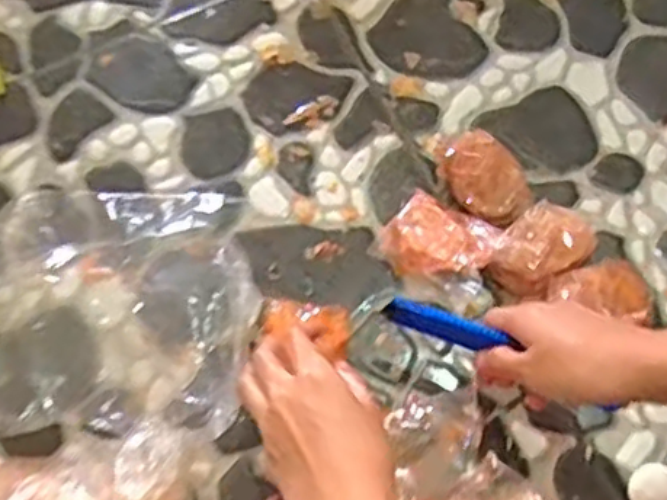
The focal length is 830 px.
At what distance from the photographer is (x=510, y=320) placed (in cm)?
46.0

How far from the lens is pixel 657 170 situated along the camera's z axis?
2.015 ft

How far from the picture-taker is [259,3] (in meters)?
0.677

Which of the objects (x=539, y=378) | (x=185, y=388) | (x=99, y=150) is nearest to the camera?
(x=539, y=378)

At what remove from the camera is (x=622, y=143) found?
2.041 feet

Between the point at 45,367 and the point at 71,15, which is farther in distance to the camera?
the point at 71,15

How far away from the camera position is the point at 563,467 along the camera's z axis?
0.539 meters

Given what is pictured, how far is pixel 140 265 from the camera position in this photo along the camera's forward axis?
1.965 ft

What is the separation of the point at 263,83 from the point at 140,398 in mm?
256

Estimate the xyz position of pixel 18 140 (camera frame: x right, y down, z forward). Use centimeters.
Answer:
(-24.0, -8.3, 63.9)

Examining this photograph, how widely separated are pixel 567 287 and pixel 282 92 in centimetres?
26.2

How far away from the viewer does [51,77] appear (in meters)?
0.659

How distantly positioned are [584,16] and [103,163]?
0.394 metres

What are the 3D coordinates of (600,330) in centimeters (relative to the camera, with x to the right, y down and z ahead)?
(13.5, 4.1, 41.5)

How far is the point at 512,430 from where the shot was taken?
54.8 centimetres

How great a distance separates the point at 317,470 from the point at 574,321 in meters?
0.153

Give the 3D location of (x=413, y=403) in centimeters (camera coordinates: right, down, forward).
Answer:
(5.3, 10.2, 55.4)

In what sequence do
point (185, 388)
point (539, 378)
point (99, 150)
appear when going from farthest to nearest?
point (99, 150) → point (185, 388) → point (539, 378)

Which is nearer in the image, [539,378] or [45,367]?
[539,378]

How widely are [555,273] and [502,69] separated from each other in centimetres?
17.7

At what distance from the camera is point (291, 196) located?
615mm

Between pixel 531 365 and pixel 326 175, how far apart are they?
0.253 m

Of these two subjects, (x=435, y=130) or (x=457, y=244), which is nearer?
(x=457, y=244)
